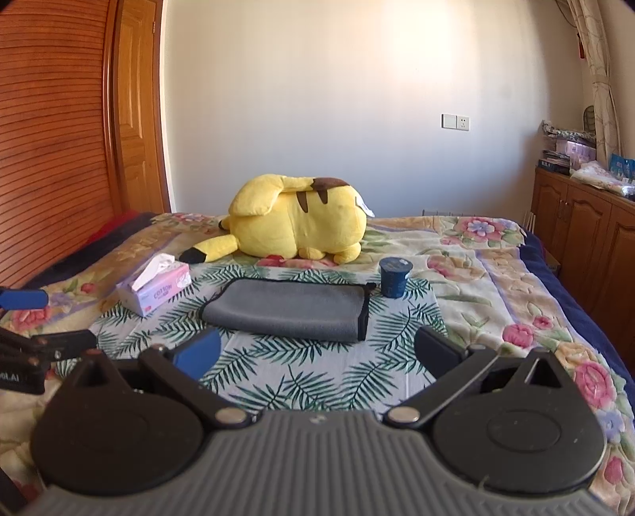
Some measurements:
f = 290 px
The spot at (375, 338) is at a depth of 46.2 centimetres.
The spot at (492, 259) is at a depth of 75.1 centimetres.
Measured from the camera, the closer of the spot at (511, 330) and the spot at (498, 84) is the spot at (511, 330).
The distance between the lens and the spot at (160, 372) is 6.9 centimetres.
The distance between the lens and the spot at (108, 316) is 49.6 centimetres.
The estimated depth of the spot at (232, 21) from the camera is 135.1 centimetres.
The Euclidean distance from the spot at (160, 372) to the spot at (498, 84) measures 193.6 centimetres.
